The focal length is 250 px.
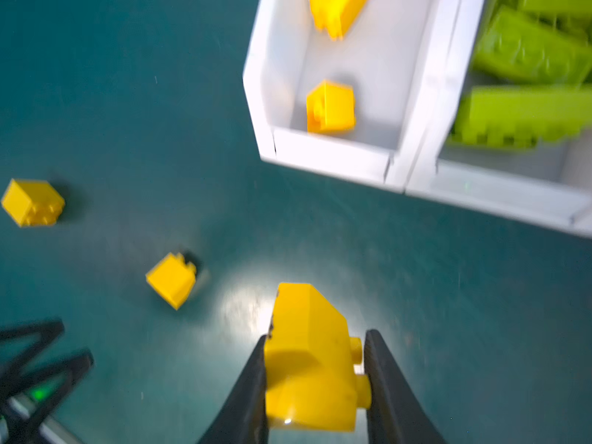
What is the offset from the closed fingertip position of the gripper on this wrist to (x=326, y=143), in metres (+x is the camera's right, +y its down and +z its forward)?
(0.015, -0.103, 0.088)

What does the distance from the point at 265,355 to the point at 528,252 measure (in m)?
0.22

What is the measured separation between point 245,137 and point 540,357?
0.30m

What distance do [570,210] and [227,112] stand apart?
11.11 inches

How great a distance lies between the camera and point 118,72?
28.7 cm

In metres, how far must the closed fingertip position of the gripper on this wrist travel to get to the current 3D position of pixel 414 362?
0.16

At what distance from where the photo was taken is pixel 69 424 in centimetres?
32.1

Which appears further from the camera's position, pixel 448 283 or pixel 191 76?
pixel 191 76

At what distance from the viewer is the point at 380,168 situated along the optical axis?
18.1 centimetres

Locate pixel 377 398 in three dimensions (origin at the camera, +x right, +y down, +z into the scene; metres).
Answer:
(0.024, 0.048, 0.073)

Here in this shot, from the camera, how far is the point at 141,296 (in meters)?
0.29

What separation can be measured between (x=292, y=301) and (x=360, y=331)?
0.516 ft

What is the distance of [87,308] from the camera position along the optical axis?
1.008 ft

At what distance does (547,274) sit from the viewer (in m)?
0.18

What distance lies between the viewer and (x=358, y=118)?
21.7 centimetres

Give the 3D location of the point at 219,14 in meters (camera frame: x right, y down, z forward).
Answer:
(-0.078, -0.199, 0.252)

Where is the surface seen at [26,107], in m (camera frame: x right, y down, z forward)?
(-0.345, -0.137, 0.328)

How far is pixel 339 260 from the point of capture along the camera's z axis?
22.8 cm

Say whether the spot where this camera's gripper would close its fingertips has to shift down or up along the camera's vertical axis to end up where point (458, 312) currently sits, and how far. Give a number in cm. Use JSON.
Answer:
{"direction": "down", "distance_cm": 2.2}

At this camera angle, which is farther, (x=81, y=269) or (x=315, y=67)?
(x=81, y=269)

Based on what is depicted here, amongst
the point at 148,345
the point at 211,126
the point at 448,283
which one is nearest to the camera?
the point at 448,283

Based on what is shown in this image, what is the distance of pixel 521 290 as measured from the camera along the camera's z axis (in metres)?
0.19

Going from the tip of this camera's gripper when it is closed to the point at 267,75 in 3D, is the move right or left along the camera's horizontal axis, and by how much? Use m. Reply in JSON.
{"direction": "left", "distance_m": 0.028}

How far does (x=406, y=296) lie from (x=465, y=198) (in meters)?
0.09

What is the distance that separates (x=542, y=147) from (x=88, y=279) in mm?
465

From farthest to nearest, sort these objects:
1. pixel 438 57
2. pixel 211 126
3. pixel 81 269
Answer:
pixel 81 269, pixel 211 126, pixel 438 57

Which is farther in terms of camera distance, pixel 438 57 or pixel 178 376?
pixel 178 376
